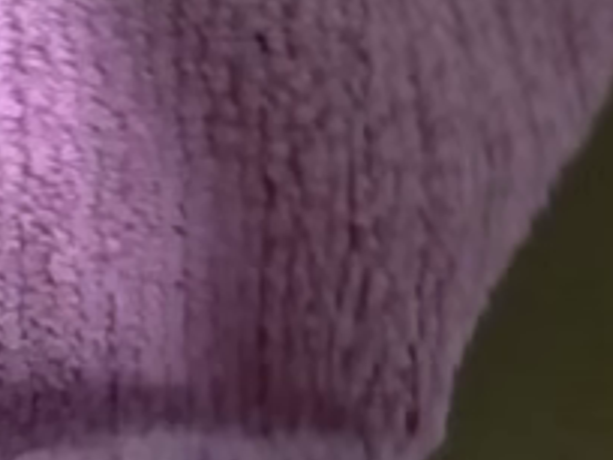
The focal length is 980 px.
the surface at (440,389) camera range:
11.7 cm.
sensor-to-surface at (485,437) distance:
12.0 cm.
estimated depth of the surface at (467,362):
11.9 cm.
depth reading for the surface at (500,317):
12.1 cm.
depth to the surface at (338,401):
11.1 cm.
